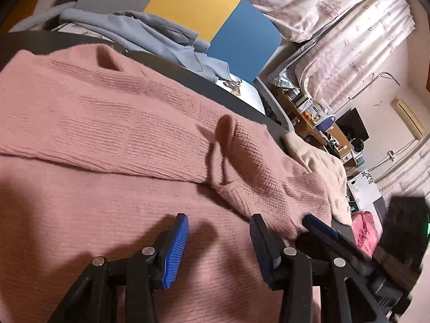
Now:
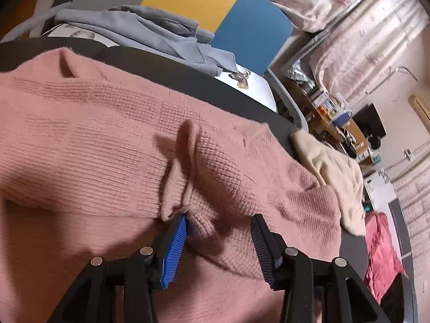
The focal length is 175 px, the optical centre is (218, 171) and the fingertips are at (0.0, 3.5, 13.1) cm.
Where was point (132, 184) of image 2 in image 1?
[191, 157]
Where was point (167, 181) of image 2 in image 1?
[212, 157]
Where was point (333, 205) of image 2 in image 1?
[322, 187]
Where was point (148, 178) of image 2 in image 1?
[200, 155]
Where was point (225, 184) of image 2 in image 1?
[253, 159]
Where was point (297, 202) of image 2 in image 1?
[294, 183]
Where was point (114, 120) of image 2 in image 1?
[168, 110]
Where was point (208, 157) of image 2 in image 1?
[243, 140]
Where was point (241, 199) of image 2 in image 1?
[264, 171]
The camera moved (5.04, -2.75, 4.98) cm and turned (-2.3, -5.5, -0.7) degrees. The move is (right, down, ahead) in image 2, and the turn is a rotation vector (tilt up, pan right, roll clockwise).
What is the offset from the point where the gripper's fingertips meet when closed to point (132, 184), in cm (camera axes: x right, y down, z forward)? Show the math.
Match in image 1: (191, 157)
Lens distortion: too large to triangulate
Depth by eye ≈ 11.1 cm
Right of the camera ≈ -6.0 cm
Down from the camera ≈ 0.9 cm
Offset = (right, down, depth) − fingertips = (-6.0, 0.9, 11.1) − (0.0, 3.5, 13.1) = (-6.0, -2.6, -2.0) cm
Between the fingers? no
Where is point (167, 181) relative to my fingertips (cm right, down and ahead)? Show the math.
Match in image 1: (212, 157)
Lens distortion: small
Without the rotation = (212, 157) rotated by (2.3, 5.5, 0.7) degrees = (229, 150)
Parallax in x = 229 − 167 = 62 px
Pixels from centre = 229 − 218 = 11 px
Depth = (focal length × move right − pixels from centre × move ahead) / parallax = (175 × 5.04 − 11 × 4.98) / 62 = (882 − 54.78) / 62 = 827.22 / 62 = 13.3 cm
Right of the camera = (x − centre x) × depth / focal length = (167 − 218) × 13.3 / 175 = -3.9 cm
Down from the camera = (y − centre y) × depth / focal length = (181 − 171) × 13.3 / 175 = 0.8 cm
Offset = (right, down, depth) − fingertips = (-3.9, 0.8, 13.3) − (0.0, 3.5, 13.1) = (-3.9, -2.7, 0.2) cm
Between the fingers? no
